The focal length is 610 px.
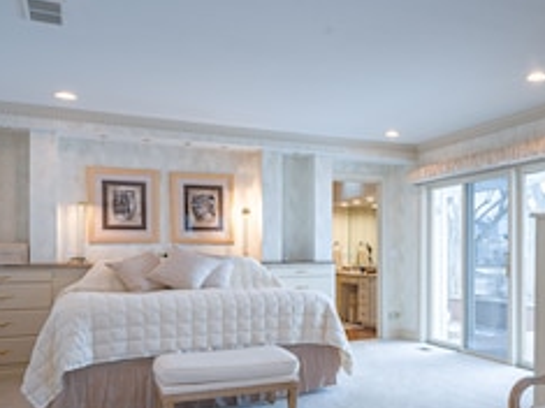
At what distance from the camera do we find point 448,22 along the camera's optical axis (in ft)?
12.6

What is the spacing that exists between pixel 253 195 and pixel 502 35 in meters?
4.49

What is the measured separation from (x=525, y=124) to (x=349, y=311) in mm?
4941

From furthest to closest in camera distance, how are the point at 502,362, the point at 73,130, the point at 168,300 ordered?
the point at 73,130 → the point at 502,362 → the point at 168,300

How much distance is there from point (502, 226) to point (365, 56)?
9.08 feet

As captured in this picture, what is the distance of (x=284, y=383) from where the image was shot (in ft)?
14.2

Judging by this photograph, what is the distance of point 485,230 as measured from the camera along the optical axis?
669cm

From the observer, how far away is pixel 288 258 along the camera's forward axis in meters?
8.13

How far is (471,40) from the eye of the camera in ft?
13.5

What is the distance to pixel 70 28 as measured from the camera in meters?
4.63

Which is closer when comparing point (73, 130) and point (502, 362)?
point (502, 362)

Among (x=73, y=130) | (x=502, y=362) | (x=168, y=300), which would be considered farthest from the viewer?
(x=73, y=130)

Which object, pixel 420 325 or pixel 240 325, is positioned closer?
pixel 240 325

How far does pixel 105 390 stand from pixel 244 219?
3.59 m

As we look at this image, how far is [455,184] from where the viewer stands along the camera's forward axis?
7.22m

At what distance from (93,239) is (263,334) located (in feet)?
10.2

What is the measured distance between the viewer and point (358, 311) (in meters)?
9.56

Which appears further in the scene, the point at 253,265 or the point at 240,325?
the point at 253,265

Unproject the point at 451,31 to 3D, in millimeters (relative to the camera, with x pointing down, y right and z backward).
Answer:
(-1113, 1169, -3979)

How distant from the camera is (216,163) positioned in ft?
26.2

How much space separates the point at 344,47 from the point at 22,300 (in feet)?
13.5

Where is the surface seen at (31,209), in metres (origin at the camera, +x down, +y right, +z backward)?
(0.13, -2.31, -7.18)

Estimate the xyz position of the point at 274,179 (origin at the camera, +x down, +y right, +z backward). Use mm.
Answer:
(-271, 103, -7926)
